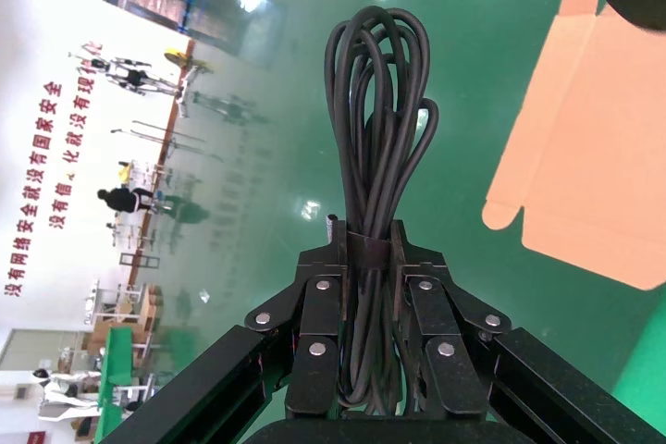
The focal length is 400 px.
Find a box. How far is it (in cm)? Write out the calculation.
Pixel: (618, 166)
Opposite edges: (606, 276), (631, 25)
Apparent span = √((631 - 606)² + (276 - 25)²) = 252 px
Real span ≈ 27.3 cm
Depth = focal length × real span / apparent span = 400 × 27.3 / 252 = 43.3 cm
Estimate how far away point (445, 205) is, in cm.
64.3
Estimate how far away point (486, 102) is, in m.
0.601
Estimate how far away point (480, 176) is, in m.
0.589
